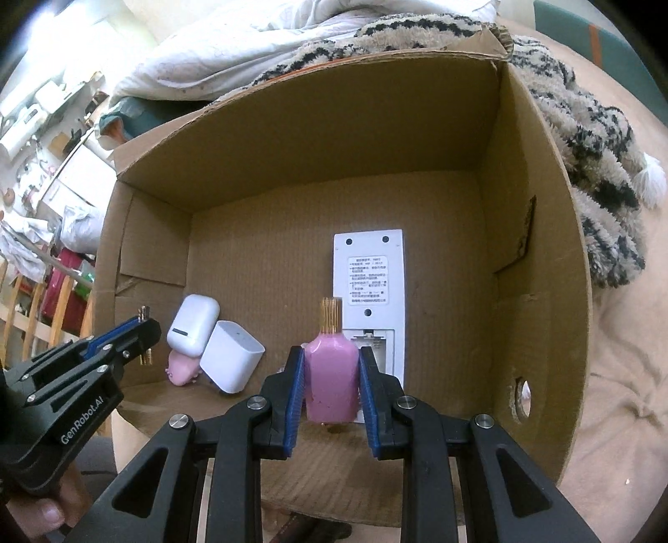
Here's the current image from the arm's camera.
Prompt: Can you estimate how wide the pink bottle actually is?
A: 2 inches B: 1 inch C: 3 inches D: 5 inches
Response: B

